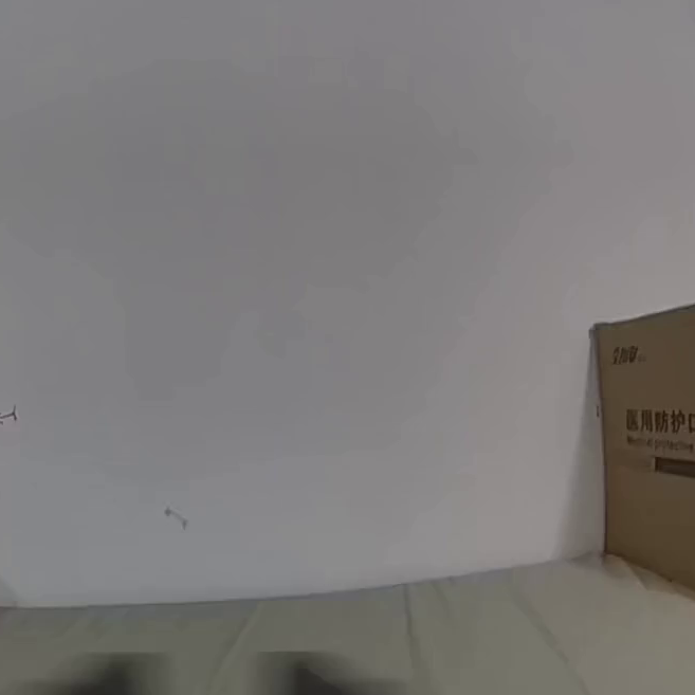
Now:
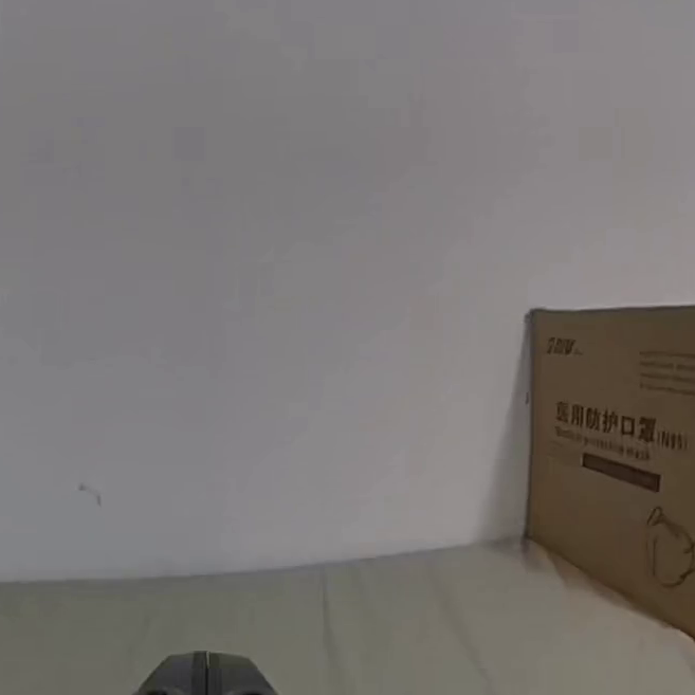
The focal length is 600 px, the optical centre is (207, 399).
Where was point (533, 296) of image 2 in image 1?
[594, 313]
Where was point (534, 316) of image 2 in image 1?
[597, 331]
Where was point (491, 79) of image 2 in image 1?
[537, 106]
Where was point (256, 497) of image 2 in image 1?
[338, 519]
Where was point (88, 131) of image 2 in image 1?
[165, 176]
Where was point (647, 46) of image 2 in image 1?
[683, 60]
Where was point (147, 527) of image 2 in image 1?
[232, 550]
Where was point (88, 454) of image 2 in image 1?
[174, 479]
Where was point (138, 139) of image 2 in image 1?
[212, 181]
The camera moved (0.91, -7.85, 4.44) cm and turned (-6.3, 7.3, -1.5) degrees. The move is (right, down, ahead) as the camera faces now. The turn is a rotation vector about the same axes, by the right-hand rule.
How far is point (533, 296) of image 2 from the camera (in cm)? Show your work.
Match in image 1: (594, 313)
Lens distortion: too large to triangulate
Estimated depth ≈ 116.0 cm
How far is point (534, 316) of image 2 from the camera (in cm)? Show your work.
Match in image 1: (597, 331)
Lens distortion: too large to triangulate
Estimated depth ≈ 114.7 cm
